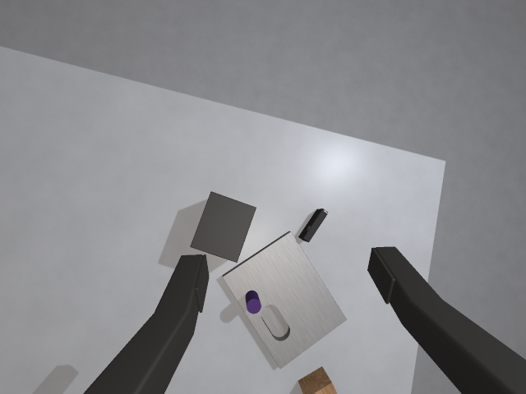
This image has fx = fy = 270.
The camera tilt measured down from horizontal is 82 degrees.
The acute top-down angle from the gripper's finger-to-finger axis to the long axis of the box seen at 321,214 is 53 degrees.
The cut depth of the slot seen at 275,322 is 13 mm.
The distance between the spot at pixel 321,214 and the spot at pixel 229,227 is 135 mm.
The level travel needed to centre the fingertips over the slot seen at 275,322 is 132 mm.
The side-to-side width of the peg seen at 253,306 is 18 mm.
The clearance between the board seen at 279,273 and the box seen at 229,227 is 13 mm.
